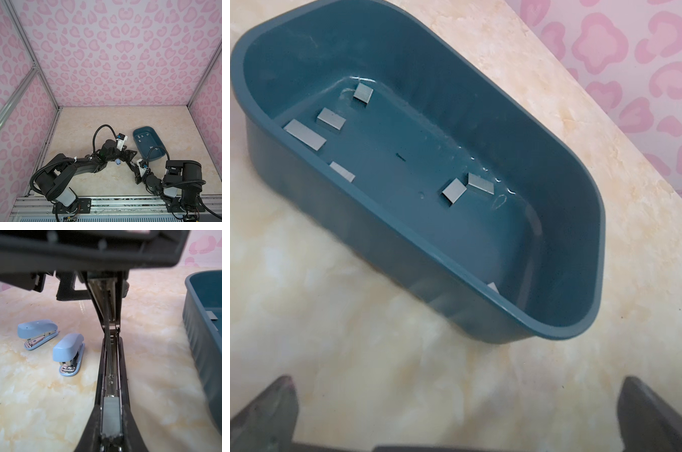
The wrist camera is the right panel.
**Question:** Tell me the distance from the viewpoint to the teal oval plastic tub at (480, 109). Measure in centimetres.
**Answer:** 28.4 centimetres

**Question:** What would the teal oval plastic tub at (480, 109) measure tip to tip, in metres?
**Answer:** 0.241 metres

